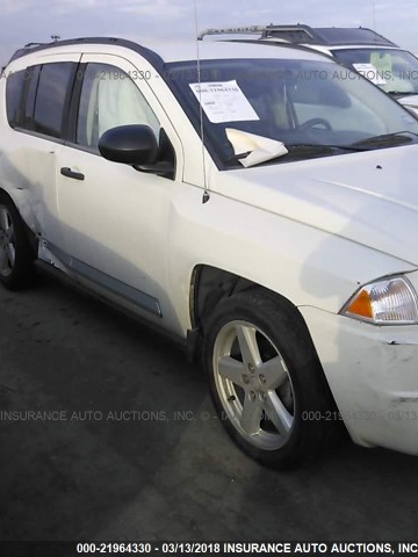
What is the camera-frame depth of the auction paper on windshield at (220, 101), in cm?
323.0
